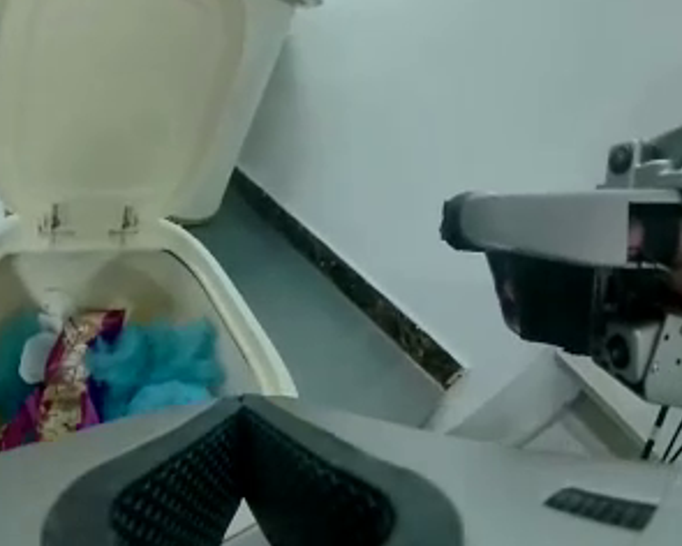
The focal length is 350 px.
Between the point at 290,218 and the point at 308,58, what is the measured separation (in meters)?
0.580

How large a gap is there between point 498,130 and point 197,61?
851mm

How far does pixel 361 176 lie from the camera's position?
109.7cm

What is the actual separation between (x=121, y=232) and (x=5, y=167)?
0.378 feet

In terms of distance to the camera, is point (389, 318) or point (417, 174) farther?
point (389, 318)

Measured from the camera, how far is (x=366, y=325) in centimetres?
114.9

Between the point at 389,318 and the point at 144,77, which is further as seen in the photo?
the point at 389,318

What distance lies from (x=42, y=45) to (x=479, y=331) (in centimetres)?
109.6

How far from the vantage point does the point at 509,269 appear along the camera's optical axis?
190mm

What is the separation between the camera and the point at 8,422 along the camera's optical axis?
0.203m

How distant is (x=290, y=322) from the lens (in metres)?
0.979

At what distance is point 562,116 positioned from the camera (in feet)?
2.557

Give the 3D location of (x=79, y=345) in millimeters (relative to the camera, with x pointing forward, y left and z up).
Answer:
(252, 224, -73)

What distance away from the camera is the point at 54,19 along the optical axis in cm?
13.7

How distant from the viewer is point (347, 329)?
1088 millimetres

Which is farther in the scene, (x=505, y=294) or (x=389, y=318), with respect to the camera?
(x=389, y=318)

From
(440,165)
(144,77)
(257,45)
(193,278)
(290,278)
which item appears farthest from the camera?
(290,278)

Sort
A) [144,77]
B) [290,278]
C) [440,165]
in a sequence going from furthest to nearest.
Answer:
1. [290,278]
2. [440,165]
3. [144,77]

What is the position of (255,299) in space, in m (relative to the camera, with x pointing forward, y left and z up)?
(0.972, 0.238, -0.079)

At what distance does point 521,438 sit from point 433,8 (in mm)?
1042

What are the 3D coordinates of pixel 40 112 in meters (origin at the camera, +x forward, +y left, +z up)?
(0.169, 0.207, 0.111)

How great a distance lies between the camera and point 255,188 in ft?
4.331

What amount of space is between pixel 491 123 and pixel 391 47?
0.372 meters
